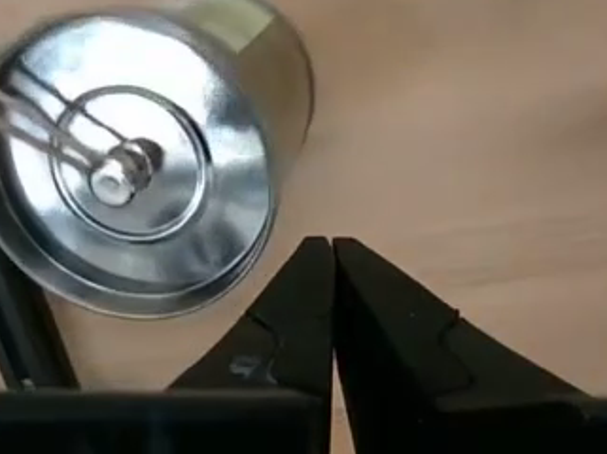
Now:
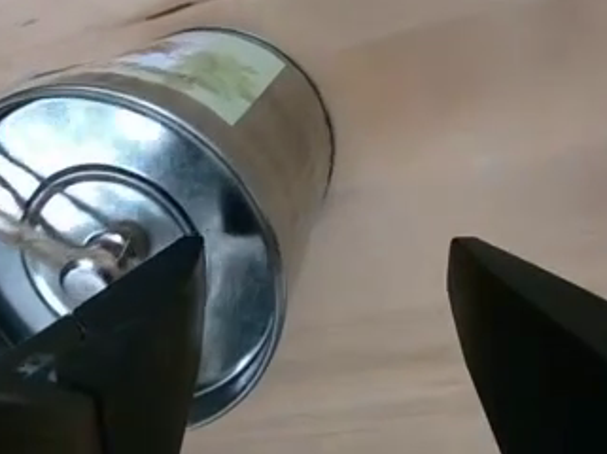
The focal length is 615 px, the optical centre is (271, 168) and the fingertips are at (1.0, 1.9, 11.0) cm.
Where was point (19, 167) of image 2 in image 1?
[46, 90]
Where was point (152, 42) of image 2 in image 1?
out of view
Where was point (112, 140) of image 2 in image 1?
[137, 63]
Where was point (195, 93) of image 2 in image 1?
[209, 25]
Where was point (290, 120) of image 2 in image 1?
[279, 63]
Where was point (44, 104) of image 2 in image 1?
[77, 28]
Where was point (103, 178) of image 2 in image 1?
[125, 97]
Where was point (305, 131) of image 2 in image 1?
[291, 76]
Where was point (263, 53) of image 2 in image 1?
[254, 7]
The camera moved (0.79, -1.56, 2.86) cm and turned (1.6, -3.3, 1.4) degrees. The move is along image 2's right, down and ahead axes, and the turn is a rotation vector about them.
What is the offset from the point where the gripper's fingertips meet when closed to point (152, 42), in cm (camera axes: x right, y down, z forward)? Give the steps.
Same point in image 1: out of view, so can't triangulate
Estimated depth ≈ 21.9 cm
Right of the camera = (x − centre x) × depth / focal length = (152 − 271) × 21.9 / 615 = -4.2 cm
Down from the camera = (y − centre y) × depth / focal length = (42 − 168) × 21.9 / 615 = -4.5 cm
Offset = (right, down, depth) − fingertips = (-4.2, -4.5, 21.9) − (1.0, 1.9, 11.0) = (-5.2, -6.4, 10.9) cm
Between the fingers? no
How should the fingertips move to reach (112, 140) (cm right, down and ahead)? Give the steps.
Same point in image 1: (137, 63)
Lens distortion: small
Without the rotation = (137, 63) rotated by (-1.6, 3.3, -1.4) degrees = (172, 84)
Parallax in x = 172 − 112 = 60 px
Pixels from centre = 172 − 271 = -99 px
Depth = (focal length × move right − pixels from centre × move ahead) / parallax = (615 × 0.79 − (-99) × 2.86) / 60 = (485.85 − (-283.14)) / 60 = 768.99 / 60 = 12.8 cm
Right of the camera = (x − centre x) × depth / focal length = (112 − 271) × 12.8 / 615 = -3.3 cm
Down from the camera = (y − centre y) × depth / focal length = (140 − 168) × 12.8 / 615 = -0.6 cm
Offset = (right, down, depth) − fingertips = (-3.3, -0.6, 12.8) − (1.0, 1.9, 11.0) = (-4.3, -2.5, 1.8) cm
Between the fingers? no
